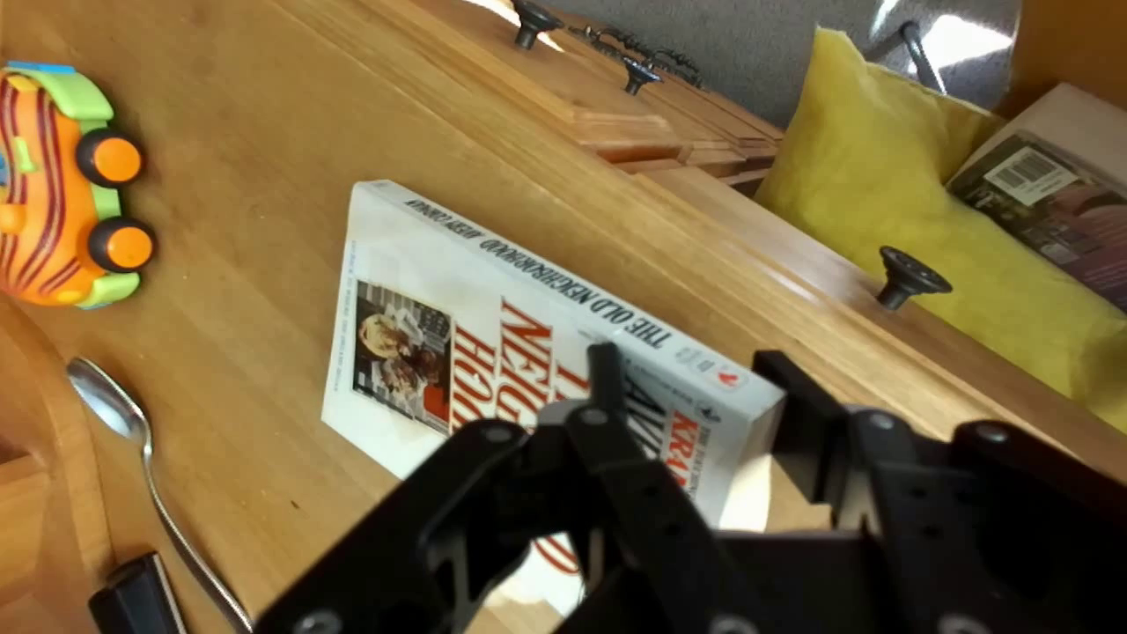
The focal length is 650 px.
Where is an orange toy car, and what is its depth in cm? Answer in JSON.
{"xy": [62, 194], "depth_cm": 31.3}
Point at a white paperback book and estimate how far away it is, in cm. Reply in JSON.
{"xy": [480, 295], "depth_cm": 19.3}
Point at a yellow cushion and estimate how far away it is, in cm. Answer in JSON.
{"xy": [924, 211], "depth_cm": 40.5}
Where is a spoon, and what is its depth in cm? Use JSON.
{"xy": [108, 401], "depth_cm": 38.1}
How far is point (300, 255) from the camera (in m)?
0.293
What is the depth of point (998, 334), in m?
0.390
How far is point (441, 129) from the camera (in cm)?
23.9
